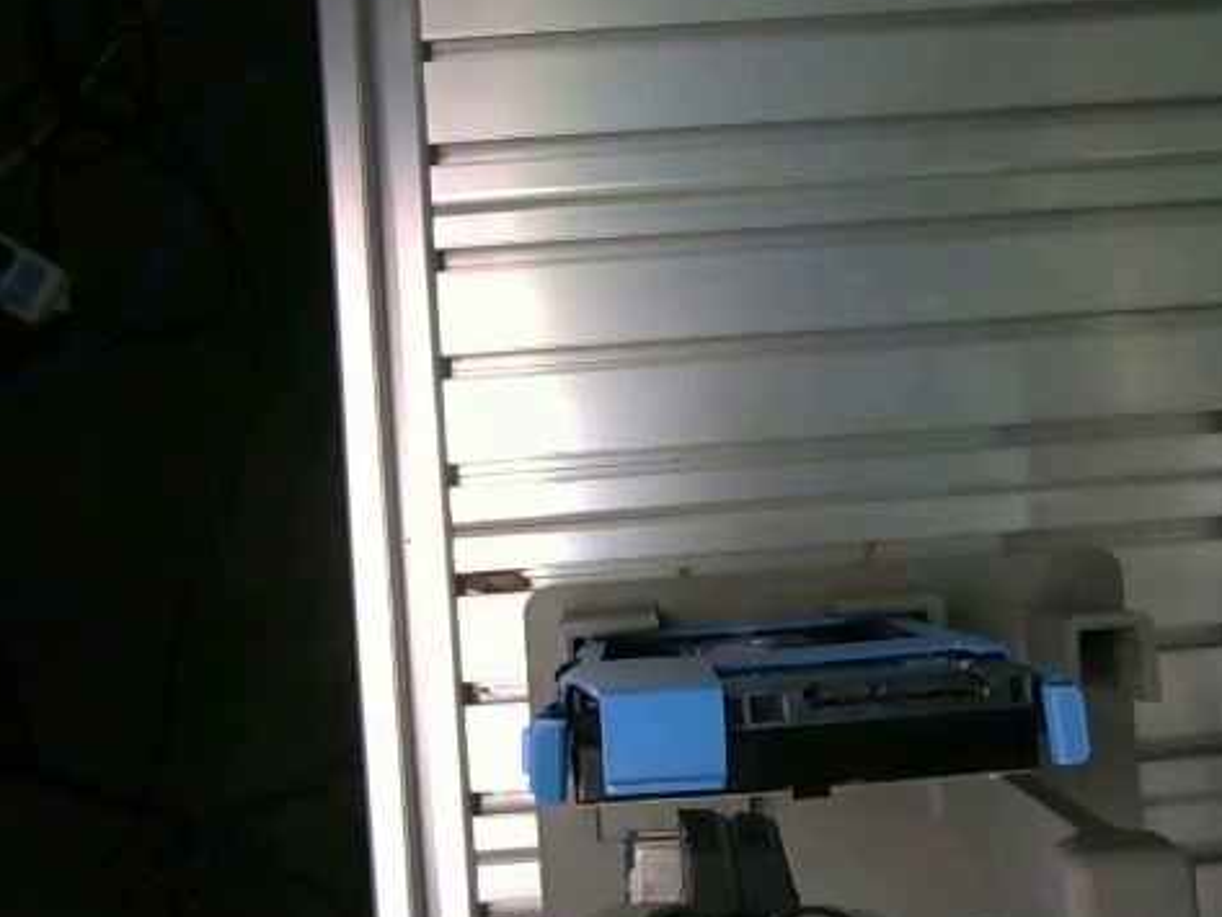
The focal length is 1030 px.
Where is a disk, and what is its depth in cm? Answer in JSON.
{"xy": [828, 701], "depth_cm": 21.8}
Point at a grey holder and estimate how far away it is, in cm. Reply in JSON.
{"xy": [1086, 613], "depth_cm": 34.4}
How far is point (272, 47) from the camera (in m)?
1.217
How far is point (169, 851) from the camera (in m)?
1.173
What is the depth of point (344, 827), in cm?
118.1
